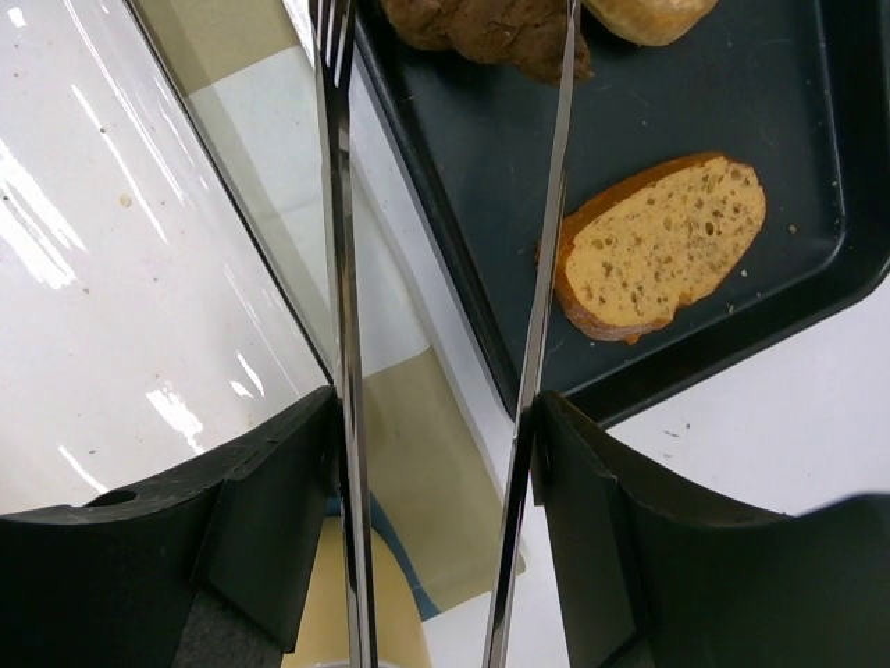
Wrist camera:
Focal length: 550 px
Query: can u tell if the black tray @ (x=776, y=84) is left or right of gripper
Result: right
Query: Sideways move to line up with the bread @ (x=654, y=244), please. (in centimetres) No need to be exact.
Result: right by 10
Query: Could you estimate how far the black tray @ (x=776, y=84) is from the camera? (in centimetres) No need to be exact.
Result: 27
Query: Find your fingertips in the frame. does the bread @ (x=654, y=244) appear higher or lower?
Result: higher
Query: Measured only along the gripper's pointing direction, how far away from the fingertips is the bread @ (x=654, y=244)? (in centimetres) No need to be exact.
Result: 12
